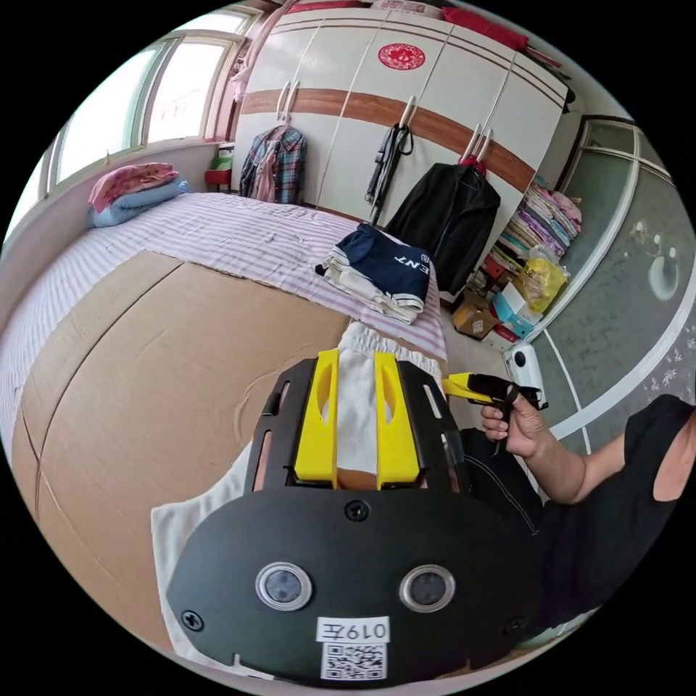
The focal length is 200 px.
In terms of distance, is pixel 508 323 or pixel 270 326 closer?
pixel 270 326

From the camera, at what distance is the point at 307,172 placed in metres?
1.510

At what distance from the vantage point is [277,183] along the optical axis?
4.769 feet

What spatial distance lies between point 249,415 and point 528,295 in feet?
7.644

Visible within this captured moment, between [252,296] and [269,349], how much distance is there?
0.639 ft

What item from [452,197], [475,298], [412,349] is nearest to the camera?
[412,349]

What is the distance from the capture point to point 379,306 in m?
0.659

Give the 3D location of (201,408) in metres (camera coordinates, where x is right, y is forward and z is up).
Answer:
(-0.277, 0.311, -0.103)

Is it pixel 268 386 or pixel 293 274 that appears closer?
pixel 268 386

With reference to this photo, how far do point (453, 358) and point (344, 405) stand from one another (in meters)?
1.779

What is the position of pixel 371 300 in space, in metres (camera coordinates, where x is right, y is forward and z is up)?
(0.067, 0.664, 0.175)

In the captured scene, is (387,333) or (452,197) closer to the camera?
(387,333)

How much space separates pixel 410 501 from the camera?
0.158 ft

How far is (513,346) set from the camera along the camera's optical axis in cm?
191.7

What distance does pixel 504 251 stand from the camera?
5.331 ft

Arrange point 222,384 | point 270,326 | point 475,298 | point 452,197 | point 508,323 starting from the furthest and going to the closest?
point 475,298 → point 508,323 → point 452,197 → point 270,326 → point 222,384

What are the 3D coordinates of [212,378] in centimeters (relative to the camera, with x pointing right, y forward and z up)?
(-27.8, 35.1, -5.0)

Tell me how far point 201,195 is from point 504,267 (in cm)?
295.1

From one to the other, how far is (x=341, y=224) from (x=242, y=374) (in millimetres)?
1041

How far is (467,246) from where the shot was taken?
150.0cm

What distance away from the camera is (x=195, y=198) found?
994 millimetres

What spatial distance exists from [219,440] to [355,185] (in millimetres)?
2172

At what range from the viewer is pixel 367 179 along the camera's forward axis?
4.887 feet
